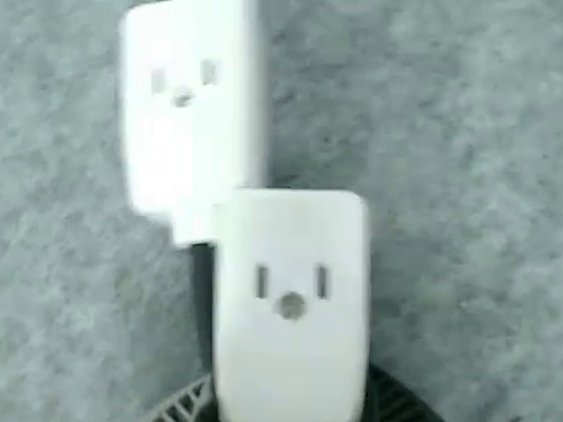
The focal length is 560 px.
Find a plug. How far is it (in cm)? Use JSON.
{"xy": [292, 275], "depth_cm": 10.7}
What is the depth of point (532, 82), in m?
0.156
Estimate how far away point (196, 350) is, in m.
0.158
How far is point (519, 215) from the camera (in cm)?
15.2
